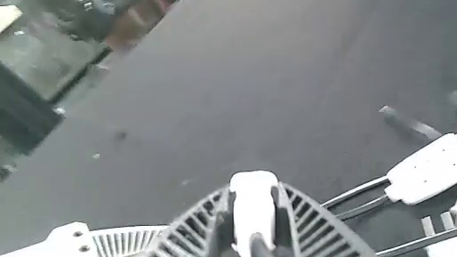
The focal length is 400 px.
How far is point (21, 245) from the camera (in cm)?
47.8
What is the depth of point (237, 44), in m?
0.556
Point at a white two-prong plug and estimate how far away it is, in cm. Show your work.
Pixel: (252, 212)
Edges: (233, 216), (275, 216)
Size in the image = 275 - 233 = 42 px
Physical size: about 1.2 cm
Distance from the camera = focal length * physical size / size in the image = 400 * 1.2 / 42 = 11.4 cm
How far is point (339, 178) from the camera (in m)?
0.333
